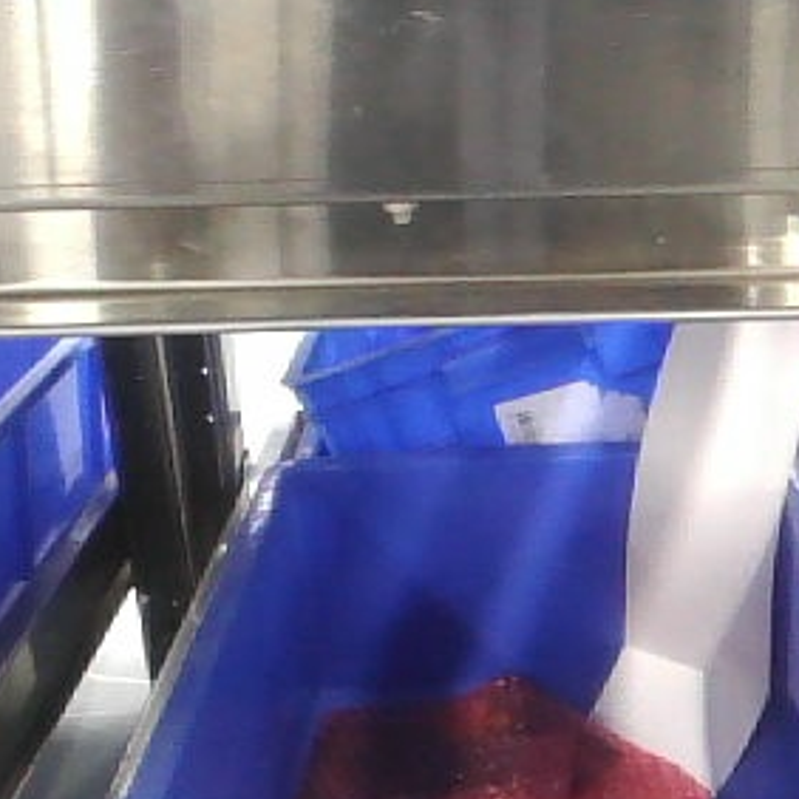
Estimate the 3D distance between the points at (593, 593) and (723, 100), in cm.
68.5
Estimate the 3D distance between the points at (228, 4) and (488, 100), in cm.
6.0
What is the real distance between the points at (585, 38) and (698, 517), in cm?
63.3
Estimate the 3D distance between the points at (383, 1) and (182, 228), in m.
0.084
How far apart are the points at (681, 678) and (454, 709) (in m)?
0.152
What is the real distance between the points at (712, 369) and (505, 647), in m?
0.241
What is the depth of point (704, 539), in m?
0.898
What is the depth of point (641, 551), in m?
0.928
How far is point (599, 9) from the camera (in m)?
0.306
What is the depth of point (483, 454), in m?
0.957
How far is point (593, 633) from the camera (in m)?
0.954
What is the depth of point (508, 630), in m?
0.951
